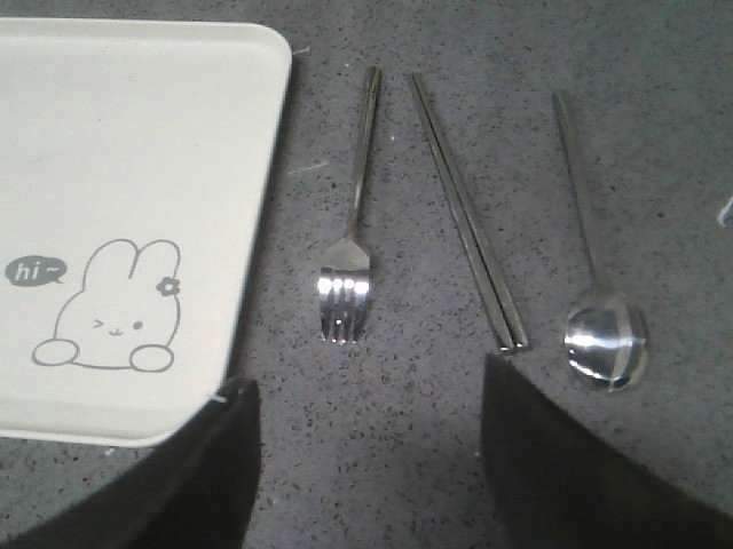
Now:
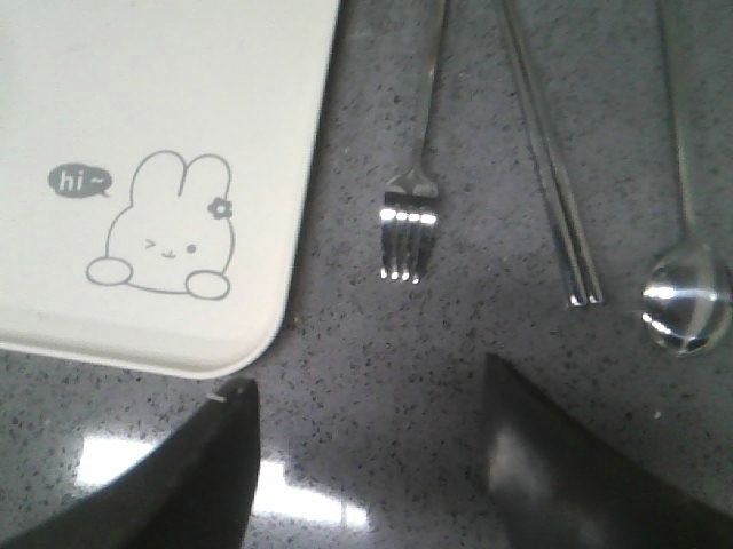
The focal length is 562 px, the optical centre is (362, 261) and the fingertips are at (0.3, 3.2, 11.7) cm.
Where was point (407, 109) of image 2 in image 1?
[343, 193]
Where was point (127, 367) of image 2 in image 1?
[65, 441]
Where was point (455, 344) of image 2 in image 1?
[394, 398]
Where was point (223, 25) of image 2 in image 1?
[179, 134]
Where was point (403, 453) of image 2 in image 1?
[346, 514]
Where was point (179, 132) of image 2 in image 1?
[133, 222]
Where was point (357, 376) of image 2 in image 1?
[299, 438]
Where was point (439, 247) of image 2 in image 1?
[375, 308]
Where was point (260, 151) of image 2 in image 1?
[208, 234]
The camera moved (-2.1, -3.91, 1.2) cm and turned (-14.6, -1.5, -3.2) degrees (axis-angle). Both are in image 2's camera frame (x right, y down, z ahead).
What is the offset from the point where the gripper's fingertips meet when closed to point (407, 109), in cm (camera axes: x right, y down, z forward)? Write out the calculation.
Match in image 1: (343, 193)
Lens distortion: small
With the camera's turn undone = (343, 193) rotated by (14.6, 1.5, 3.2) degrees = (365, 39)
Disparity in y = 39 - 109 = -70 px
Pixels from centre = 39 - 261 = -222 px
Depth = (focal length · move down - pixels from centre · move ahead) / disparity = (562 · (-3.91) - (-222) · 1.2) / (-70) = (-2197.42 - (-266.4)) / (-70) = -1931.02 / (-70) = 27.6 cm
Right of the camera = (x - centre x) · depth / focal length = (407 - 362) · 27.6 / 562 = 2.2 cm
Down from the camera = (y - centre y) · depth / focal length = (109 - 261) · 27.6 / 562 = -7.5 cm
From the fingertips = (right, down, depth) - fingertips = (2.2, -7.5, 27.6) - (0.3, 3.2, 11.7) = (1.9, -10.7, 15.9) cm
If I closed now, would that point be between the fingertips? no
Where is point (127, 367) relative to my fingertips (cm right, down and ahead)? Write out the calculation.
Match in image 1: (65, 441)
Lens distortion: small
With the camera's turn undone = (65, 441) rotated by (14.6, 1.5, 3.2) degrees = (91, 276)
Disparity in y = 276 - 367 = -91 px
Pixels from centre = 276 - 261 = 15 px
Depth = (focal length · move down - pixels from centre · move ahead) / disparity = (562 · (-3.91) - 15 · 1.2) / (-91) = (-2197.42 - 18) / (-91) = -2215.42 / (-91) = 24.3 cm
Right of the camera = (x - centre x) · depth / focal length = (127 - 362) · 24.3 / 562 = -10.2 cm
Down from the camera = (y - centre y) · depth / focal length = (367 - 261) · 24.3 / 562 = 4.6 cm
From the fingertips = (right, down, depth) - fingertips = (-10.2, 4.6, 24.3) - (0.3, 3.2, 11.7) = (-10.5, 1.4, 12.6) cm
If I closed now, would that point be between the fingertips? no
